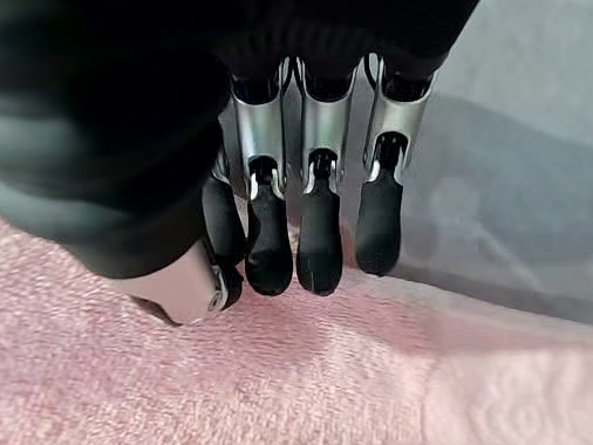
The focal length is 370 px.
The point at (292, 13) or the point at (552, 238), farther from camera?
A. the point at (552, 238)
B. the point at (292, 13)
A. the point at (552, 238)
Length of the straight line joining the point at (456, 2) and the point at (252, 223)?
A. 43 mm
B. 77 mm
B. 77 mm
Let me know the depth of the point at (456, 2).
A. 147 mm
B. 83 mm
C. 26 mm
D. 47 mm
B. 83 mm
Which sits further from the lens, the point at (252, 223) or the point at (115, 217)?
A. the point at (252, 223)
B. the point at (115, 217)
A. the point at (252, 223)
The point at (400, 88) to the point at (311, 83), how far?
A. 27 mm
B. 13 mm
A. 27 mm
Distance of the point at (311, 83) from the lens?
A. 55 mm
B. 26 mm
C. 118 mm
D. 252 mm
C. 118 mm
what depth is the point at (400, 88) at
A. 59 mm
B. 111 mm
B. 111 mm
